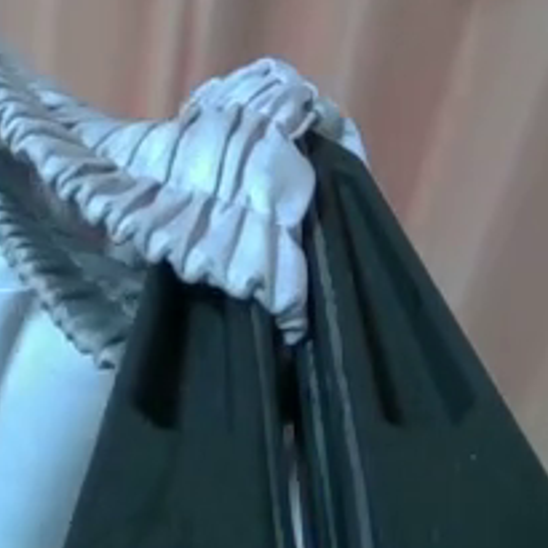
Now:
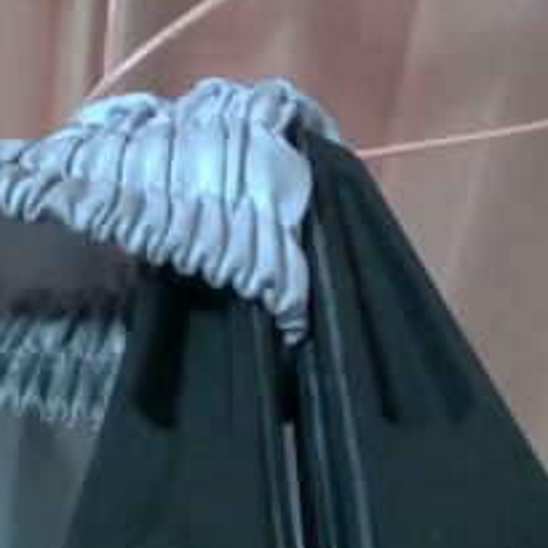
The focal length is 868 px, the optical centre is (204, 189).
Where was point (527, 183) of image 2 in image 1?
out of view
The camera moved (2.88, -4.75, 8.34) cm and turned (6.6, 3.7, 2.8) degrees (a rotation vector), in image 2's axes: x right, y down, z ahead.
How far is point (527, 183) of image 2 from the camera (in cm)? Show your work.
Match in image 1: out of view, so can't triangulate
Estimated depth ≈ 69.1 cm
